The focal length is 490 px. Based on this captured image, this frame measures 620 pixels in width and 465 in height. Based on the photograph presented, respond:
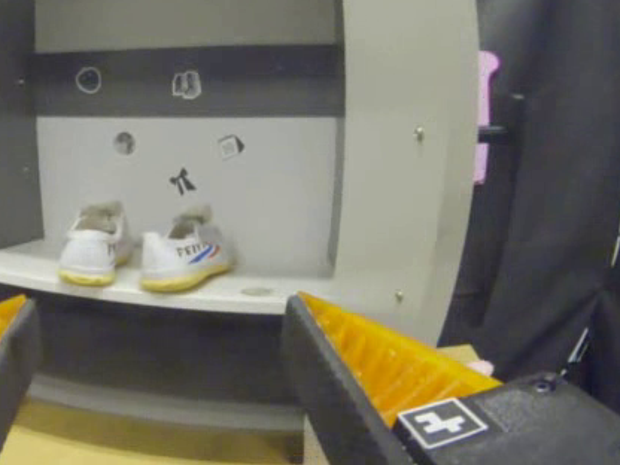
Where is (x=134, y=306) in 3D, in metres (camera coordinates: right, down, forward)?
(-0.308, 0.164, 0.831)

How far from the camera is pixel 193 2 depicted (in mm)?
632

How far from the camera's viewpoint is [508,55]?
3.038 ft

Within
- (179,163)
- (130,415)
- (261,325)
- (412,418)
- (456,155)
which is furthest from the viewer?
(261,325)

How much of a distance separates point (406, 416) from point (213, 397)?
1.930ft

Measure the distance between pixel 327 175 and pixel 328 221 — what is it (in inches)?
3.35

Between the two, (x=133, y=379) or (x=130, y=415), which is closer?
(x=130, y=415)

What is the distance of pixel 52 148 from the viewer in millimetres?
701

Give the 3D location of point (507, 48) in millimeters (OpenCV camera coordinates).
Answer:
(465, -407, 921)

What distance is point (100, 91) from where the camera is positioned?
2.206 ft

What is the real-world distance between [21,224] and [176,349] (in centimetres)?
33.9

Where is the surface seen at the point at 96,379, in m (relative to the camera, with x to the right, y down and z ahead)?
(-0.281, 0.256, 0.613)

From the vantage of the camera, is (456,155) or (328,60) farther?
(328,60)

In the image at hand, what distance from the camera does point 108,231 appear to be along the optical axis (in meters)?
0.529

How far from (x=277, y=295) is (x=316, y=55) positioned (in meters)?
0.401

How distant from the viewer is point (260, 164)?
0.730m

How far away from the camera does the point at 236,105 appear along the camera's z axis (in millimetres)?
694

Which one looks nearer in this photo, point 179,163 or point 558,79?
point 179,163

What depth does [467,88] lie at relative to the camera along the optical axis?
0.172 meters

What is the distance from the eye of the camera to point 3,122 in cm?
57.4

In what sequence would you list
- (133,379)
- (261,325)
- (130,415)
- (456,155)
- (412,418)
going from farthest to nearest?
(261,325) > (133,379) > (130,415) > (456,155) > (412,418)

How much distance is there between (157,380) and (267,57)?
565mm

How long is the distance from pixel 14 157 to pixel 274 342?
537 millimetres
